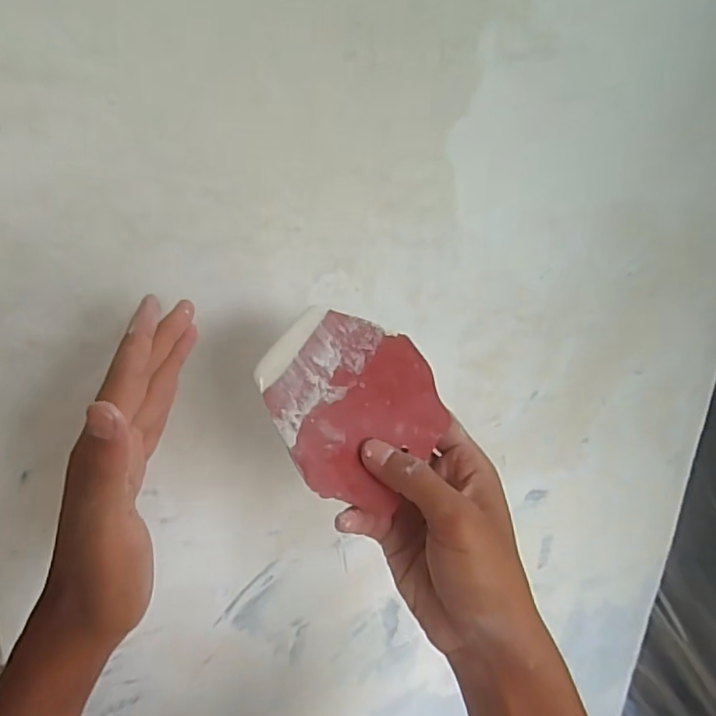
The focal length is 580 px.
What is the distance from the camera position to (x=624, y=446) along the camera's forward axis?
0.737 meters

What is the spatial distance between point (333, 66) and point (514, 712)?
1.272ft

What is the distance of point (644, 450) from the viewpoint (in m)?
0.765

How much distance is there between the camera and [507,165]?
48.2cm

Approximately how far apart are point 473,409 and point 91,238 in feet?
1.216

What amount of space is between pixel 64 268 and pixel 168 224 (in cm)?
6.6

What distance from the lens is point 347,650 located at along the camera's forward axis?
1.920 ft

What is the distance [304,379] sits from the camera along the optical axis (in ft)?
0.996

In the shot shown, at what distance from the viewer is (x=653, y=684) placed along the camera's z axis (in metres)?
1.284

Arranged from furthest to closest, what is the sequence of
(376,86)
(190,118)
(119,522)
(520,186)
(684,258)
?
(684,258), (520,186), (376,86), (190,118), (119,522)

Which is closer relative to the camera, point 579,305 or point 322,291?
point 322,291

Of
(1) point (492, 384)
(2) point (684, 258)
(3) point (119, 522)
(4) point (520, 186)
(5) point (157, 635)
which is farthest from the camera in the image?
(2) point (684, 258)

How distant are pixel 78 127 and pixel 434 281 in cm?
28.5

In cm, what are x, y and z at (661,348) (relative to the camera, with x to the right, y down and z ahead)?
(36.3, -1.2, 70.1)

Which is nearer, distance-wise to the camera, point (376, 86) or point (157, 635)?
point (376, 86)

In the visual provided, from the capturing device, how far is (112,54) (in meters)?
0.304

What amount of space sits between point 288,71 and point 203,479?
0.943ft

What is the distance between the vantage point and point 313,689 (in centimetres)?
57.8

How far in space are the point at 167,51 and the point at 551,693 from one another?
0.392 meters

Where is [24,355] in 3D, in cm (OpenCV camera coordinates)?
(-19.3, -0.2, 32.7)

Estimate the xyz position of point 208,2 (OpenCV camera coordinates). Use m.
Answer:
(-0.086, -0.204, 0.324)

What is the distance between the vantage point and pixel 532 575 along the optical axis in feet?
2.384
